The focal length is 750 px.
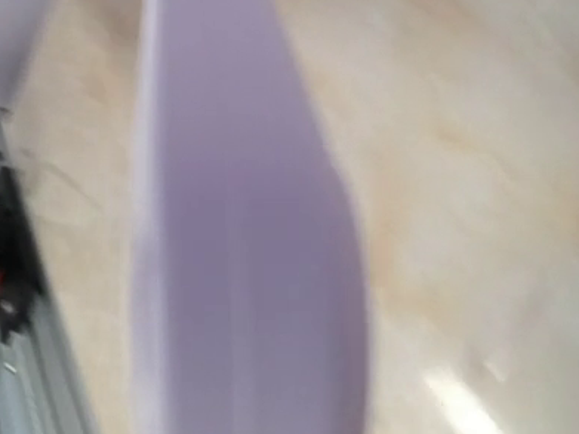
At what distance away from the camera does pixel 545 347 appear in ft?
0.693

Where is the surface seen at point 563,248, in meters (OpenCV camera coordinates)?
(0.079, 0.009, 0.214)

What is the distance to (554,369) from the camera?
20.7 cm

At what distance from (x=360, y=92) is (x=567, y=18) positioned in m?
0.096

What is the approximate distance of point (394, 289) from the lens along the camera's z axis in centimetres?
26.4

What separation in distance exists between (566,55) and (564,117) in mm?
21

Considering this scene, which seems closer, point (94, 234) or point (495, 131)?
point (495, 131)

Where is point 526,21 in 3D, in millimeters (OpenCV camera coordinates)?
(79, -65, 244)

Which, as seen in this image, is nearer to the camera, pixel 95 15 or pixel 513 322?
pixel 513 322

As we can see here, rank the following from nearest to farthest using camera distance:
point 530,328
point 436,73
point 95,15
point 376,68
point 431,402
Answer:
point 530,328 → point 431,402 → point 436,73 → point 376,68 → point 95,15

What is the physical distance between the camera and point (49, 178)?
58.6cm

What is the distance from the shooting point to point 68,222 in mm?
530

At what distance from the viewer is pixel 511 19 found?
0.248 meters

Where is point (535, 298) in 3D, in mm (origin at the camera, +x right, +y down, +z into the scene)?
(72, 24, 218)

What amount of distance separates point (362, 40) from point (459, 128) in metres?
0.074

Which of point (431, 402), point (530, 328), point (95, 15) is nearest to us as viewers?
point (530, 328)

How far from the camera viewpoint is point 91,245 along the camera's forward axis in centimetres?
48.8

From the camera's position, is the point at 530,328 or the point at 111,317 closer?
the point at 530,328

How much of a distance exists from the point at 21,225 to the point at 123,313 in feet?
0.743

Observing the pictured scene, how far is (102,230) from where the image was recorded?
47.8cm

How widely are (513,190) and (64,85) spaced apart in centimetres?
47.1

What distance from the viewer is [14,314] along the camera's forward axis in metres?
0.553

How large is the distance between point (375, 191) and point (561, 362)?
10.3cm
